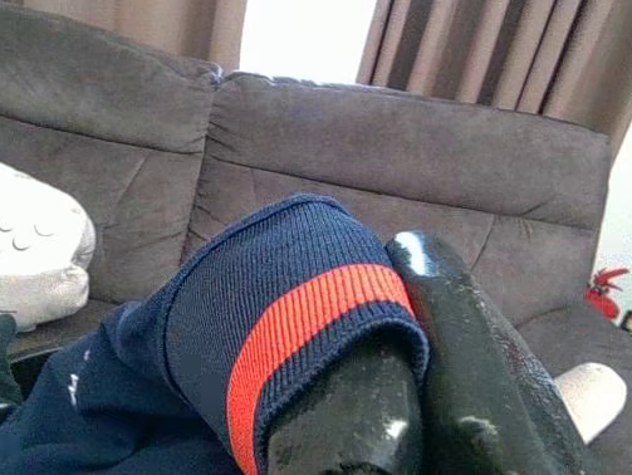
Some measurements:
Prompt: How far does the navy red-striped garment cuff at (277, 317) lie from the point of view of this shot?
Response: Estimated at 67 mm.

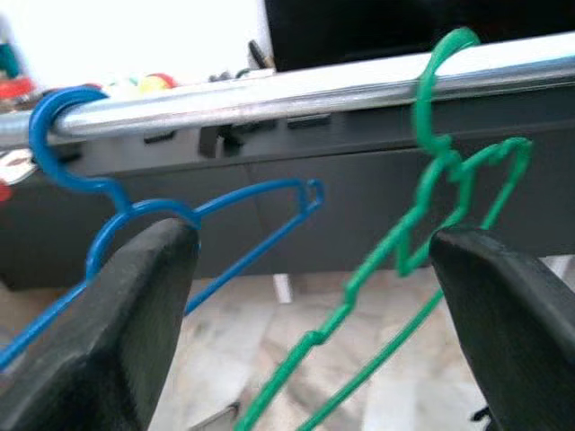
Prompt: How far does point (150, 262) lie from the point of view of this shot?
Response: Estimated at 73 mm.

